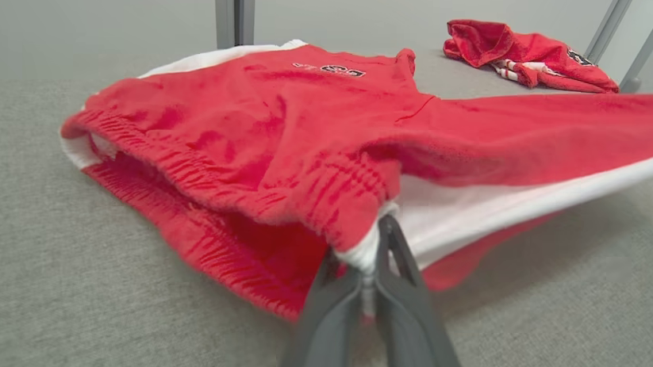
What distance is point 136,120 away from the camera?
214 millimetres

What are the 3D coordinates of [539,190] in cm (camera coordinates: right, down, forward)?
(8.8, 0.3, 15.2)

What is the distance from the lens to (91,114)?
20.6 centimetres

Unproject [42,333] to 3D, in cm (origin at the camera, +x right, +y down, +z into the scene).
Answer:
(-10.6, 5.7, 15.5)

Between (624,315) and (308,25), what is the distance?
2.290ft

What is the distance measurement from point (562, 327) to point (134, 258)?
21.2 cm

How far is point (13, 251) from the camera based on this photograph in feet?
0.591

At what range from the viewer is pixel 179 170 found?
0.605 feet

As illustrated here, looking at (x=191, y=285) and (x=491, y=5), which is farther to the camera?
(x=491, y=5)

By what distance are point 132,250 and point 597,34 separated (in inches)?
54.75

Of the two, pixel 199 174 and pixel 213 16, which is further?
pixel 213 16

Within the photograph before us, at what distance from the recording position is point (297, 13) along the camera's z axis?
2.400ft

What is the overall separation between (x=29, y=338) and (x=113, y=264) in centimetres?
3.9

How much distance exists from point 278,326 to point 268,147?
0.085 meters

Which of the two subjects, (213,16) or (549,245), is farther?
(213,16)

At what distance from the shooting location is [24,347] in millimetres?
150

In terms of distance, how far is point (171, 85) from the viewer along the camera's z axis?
24.4 centimetres

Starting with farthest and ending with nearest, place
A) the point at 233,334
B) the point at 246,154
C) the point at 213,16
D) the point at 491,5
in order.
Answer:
the point at 491,5 > the point at 213,16 > the point at 246,154 > the point at 233,334

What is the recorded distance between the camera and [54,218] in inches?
7.73

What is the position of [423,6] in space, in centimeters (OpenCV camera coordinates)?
(20.6, -37.7, 82.1)

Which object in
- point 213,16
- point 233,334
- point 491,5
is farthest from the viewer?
point 491,5

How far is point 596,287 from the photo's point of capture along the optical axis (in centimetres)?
21.0
